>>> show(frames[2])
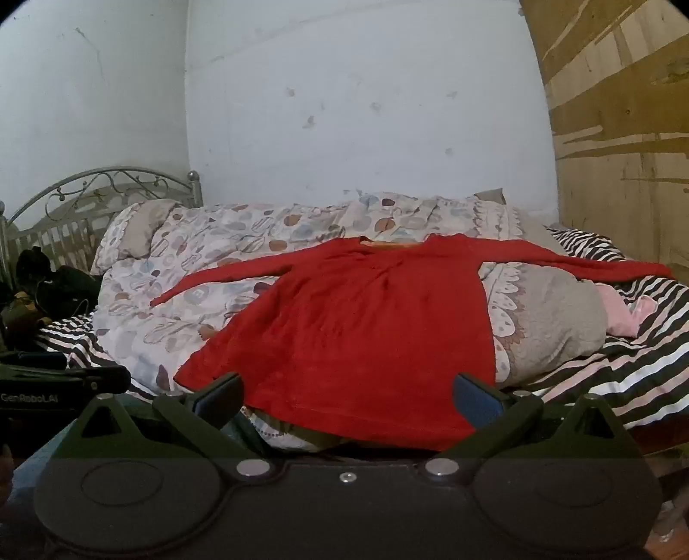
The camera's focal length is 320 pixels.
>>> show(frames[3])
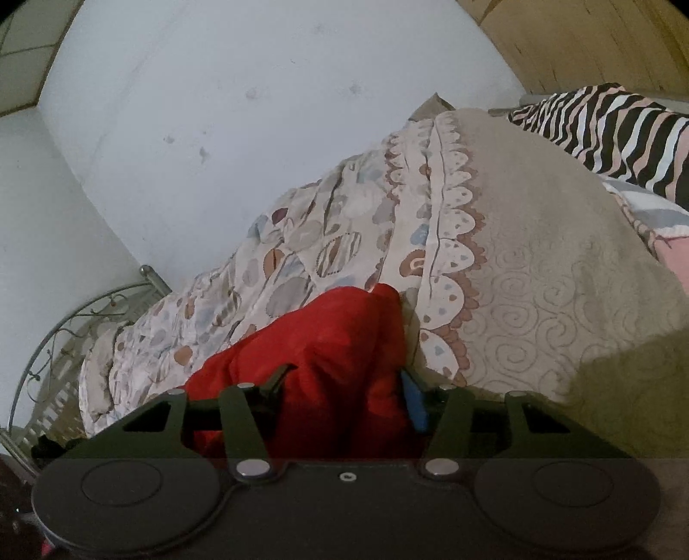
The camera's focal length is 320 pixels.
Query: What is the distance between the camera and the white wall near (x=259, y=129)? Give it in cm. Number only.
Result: 130.9
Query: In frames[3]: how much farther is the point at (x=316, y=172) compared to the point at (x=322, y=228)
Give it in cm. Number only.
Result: 86.7
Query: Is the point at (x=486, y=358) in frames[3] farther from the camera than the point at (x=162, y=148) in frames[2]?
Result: no
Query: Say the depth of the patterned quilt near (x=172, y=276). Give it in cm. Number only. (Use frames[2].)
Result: 82.4
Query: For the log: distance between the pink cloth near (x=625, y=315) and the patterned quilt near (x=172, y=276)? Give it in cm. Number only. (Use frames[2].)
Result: 101.9
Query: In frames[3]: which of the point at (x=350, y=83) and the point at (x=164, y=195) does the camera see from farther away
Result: point at (x=164, y=195)
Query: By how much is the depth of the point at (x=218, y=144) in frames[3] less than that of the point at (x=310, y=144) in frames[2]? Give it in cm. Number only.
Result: 37.9
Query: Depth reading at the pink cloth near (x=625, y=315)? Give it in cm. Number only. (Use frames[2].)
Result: 32.3
